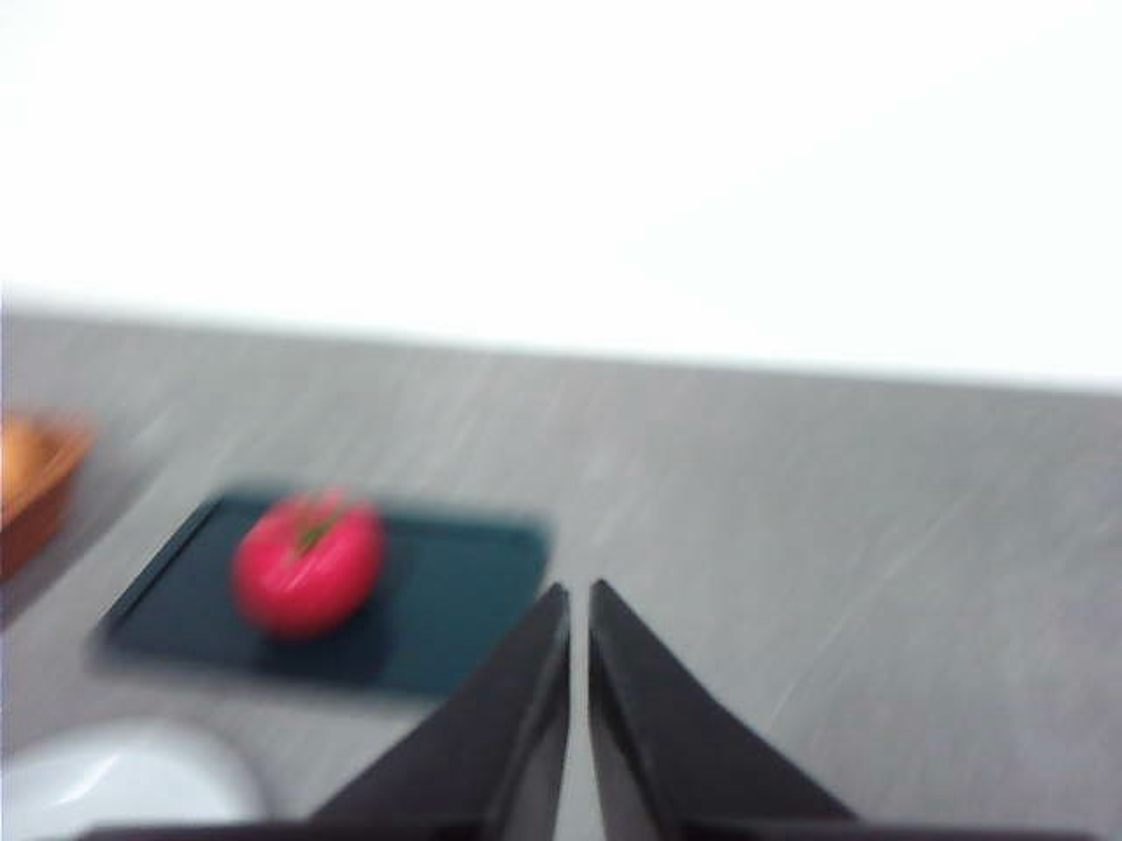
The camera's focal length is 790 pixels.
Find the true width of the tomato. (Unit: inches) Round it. 3 inches
